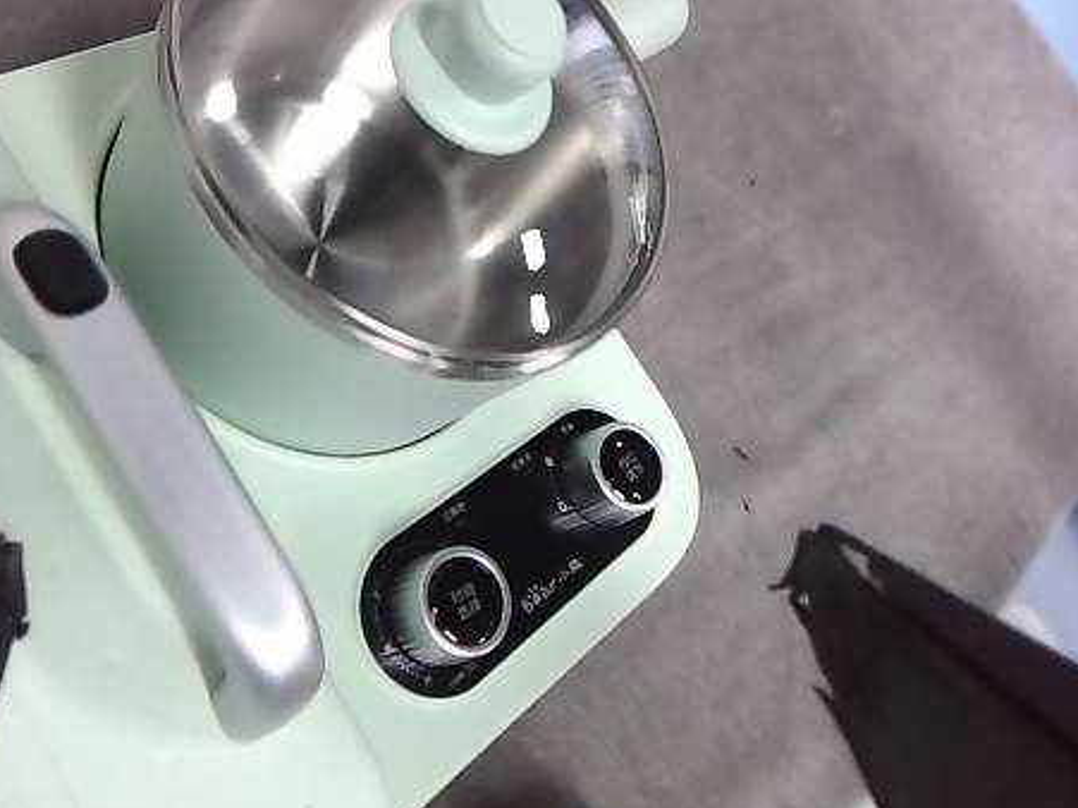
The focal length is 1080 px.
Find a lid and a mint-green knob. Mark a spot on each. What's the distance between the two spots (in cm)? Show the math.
Lid: pixel (412, 101), depth ≈ 27.9 cm
Mint-green knob: pixel (476, 51), depth ≈ 27.0 cm
Offset in the image plane ≈ 1.9 cm
Depth offset = 27.9 - 27.0 = 0.9 cm
Straight-line distance = √(offset in the image plane² + depth offset²) = √(1.9² + 0.9²) = 2.1 cm
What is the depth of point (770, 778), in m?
0.442
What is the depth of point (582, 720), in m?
0.413
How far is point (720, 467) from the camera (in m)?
0.493
